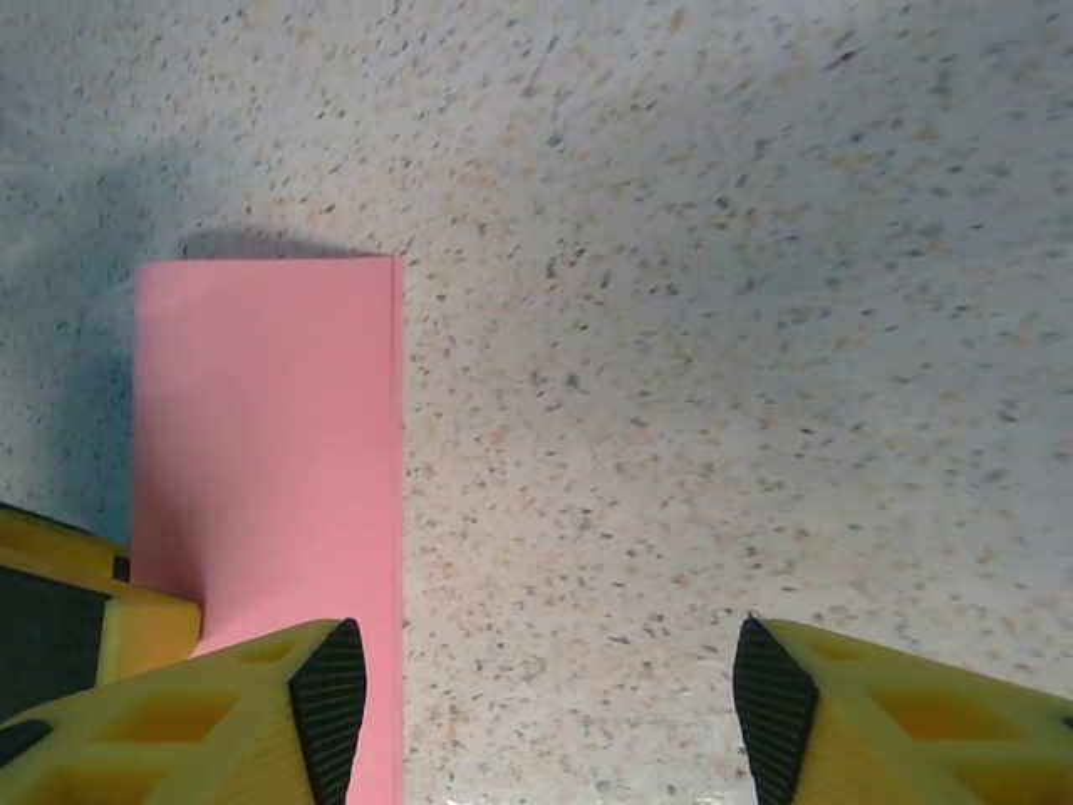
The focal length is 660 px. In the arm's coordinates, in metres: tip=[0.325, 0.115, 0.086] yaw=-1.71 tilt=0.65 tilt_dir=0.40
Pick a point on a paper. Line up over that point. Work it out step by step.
Paper: pixel (270, 436)
Spot straight below the gripper: (662, 570)
Offset right in the picture ≈ -0.124 m
Offset up in the picture ≈ 0.037 m
Picture right, in the arm's axes = (cos(yaw), sin(yaw)) = (cos(-1.71), sin(-1.71)) = (-0.139, -0.990)
Picture up, in the arm's axes = (-sin(yaw), cos(yaw)) = (0.990, -0.139)
Move = offset right × picture right + offset up × picture up = -0.124 × (-0.139, -0.990) + 0.037 × (0.990, -0.139) = (0.054, 0.118) m
Target = tip + move = (0.325, 0.115) + (0.054, 0.118) = (0.379, 0.233) m
Distance to move = √(0.054² + 0.118²) = 0.130 m
Lined up to begin with (within 0.02 m)? 0.130 ≥ 0.02, so no
